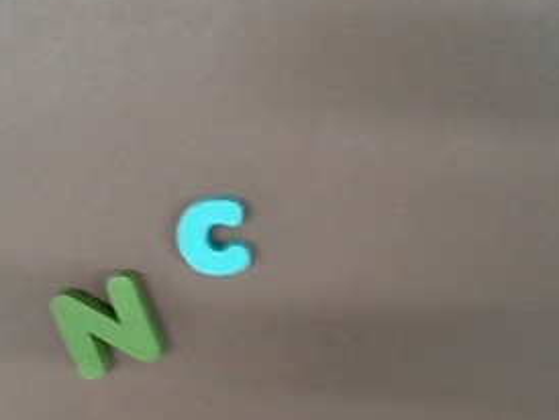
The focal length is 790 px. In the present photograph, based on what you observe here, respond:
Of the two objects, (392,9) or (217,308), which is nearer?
(392,9)

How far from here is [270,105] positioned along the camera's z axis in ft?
0.813

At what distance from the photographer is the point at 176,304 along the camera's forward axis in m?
0.263

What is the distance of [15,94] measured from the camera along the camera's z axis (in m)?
0.247

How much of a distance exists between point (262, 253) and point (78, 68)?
8.3cm

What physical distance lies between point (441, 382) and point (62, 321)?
129 millimetres

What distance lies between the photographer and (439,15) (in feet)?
0.794

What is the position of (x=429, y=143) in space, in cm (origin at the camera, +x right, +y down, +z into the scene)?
(4.6, -2.0, 25.1)

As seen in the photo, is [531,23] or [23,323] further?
[23,323]

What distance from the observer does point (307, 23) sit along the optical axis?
242mm

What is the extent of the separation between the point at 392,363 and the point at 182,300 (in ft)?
0.243

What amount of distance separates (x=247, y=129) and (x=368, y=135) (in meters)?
0.037

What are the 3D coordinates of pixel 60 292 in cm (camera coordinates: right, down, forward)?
(-7.4, 2.8, 26.1)

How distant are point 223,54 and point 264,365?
0.342 feet

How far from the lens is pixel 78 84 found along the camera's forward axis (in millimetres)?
246

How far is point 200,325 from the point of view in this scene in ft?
0.869

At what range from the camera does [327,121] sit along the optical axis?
249 mm

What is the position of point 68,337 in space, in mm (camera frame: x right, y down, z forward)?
(-71, 43, 259)

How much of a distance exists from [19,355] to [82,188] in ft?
0.214

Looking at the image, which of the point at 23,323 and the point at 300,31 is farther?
the point at 23,323

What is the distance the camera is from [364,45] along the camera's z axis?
0.244 metres
